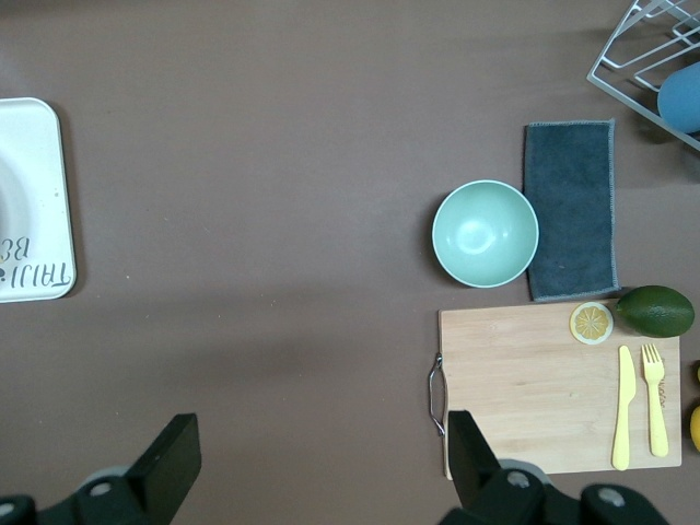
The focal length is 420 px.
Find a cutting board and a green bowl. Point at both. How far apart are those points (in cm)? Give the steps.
Cutting board: at (524, 382), depth ≈ 57.3 cm
Green bowl: at (483, 234), depth ≈ 56.4 cm
Gap in the image plane ≈ 20.9 cm
Depth gap = 57.3 − 56.4 = 0.9 cm
Distance = √(gap in the image plane² + depth gap²) = √(20.9² + 0.9²) = 20.9 cm
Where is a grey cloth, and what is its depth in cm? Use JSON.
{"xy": [569, 225], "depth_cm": 57.2}
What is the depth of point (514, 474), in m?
0.10
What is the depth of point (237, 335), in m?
0.58
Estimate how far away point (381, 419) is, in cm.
58.4
